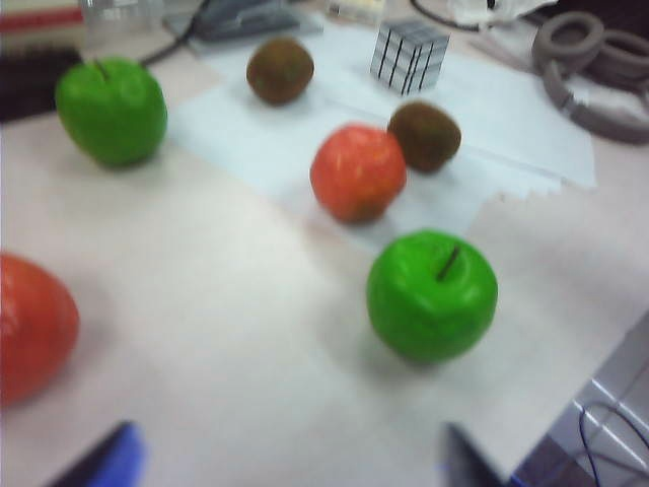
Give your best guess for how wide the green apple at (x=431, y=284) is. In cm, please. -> Maybe 7.6 cm.
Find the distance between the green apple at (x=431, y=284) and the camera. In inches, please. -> I'd say 10.6 in.
